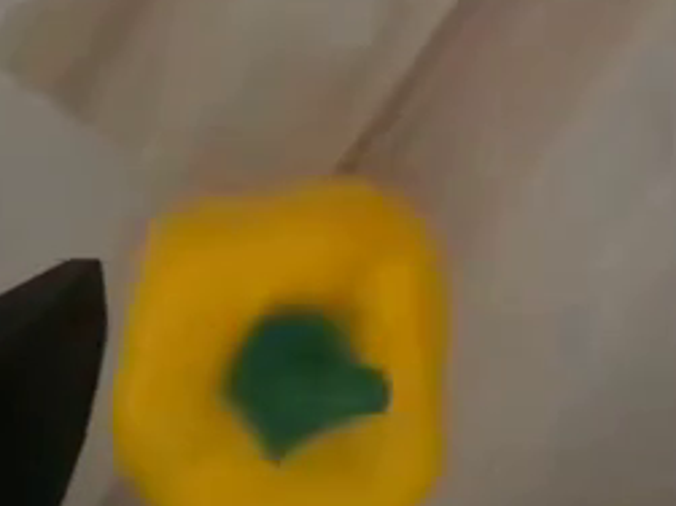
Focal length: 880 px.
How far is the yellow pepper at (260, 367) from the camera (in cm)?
17.0
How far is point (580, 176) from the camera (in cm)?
24.4
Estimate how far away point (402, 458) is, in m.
0.17
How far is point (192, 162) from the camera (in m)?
0.24
